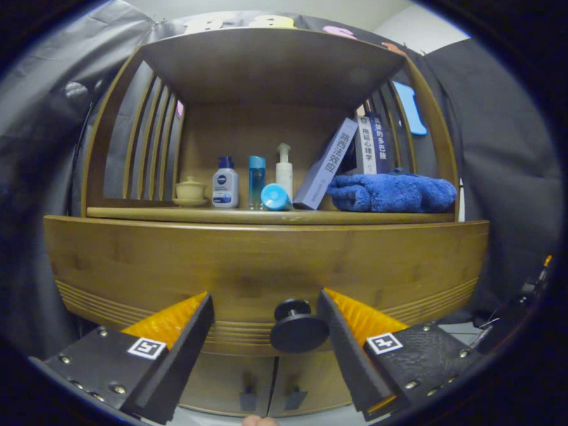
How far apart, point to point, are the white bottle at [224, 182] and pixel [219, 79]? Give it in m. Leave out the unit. 0.32
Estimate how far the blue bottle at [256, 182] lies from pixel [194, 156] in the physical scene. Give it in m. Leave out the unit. 0.22
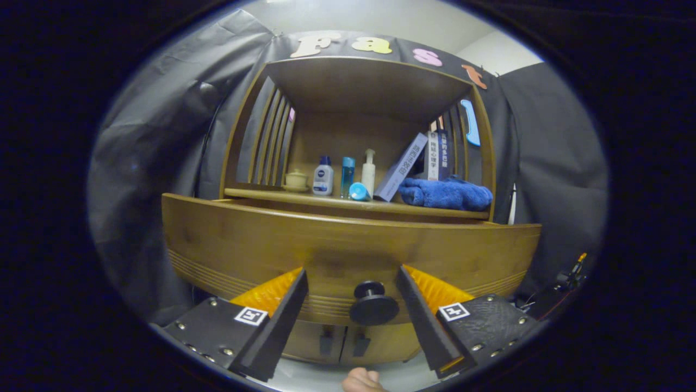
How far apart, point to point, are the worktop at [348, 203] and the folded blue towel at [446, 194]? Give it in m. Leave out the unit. 0.18
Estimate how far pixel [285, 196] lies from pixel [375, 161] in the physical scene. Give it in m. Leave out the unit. 0.43
